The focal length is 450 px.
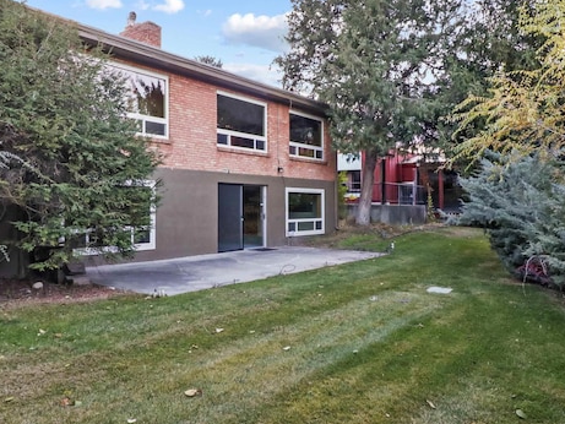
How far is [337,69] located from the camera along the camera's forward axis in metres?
16.1

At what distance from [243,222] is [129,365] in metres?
9.71

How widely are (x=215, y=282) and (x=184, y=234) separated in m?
3.73

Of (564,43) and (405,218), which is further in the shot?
(405,218)

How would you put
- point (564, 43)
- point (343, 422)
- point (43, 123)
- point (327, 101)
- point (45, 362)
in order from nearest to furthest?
point (343, 422) → point (45, 362) → point (43, 123) → point (564, 43) → point (327, 101)

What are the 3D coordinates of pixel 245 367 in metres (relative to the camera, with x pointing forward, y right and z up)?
(4.08, -0.34, -1.39)

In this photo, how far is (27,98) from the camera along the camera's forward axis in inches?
248

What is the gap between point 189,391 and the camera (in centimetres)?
350

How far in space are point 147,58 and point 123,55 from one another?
57 cm

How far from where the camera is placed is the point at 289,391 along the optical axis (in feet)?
11.8

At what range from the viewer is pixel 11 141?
21.2 feet

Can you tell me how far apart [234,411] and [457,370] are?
2.10 m

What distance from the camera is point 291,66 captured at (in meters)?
19.9

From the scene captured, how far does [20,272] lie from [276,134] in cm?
872

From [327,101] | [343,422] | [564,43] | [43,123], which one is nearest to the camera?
[343,422]

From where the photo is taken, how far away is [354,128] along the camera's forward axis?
1597 centimetres

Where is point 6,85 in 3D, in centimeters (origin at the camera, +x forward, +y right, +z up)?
(614, -389, 179)

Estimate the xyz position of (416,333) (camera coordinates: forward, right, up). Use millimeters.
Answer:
(5179, 1479, -1358)

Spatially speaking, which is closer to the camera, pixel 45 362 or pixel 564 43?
pixel 45 362

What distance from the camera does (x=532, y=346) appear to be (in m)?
4.92

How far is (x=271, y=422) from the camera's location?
10.1ft

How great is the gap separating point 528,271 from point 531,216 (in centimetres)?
110

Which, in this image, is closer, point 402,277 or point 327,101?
point 402,277
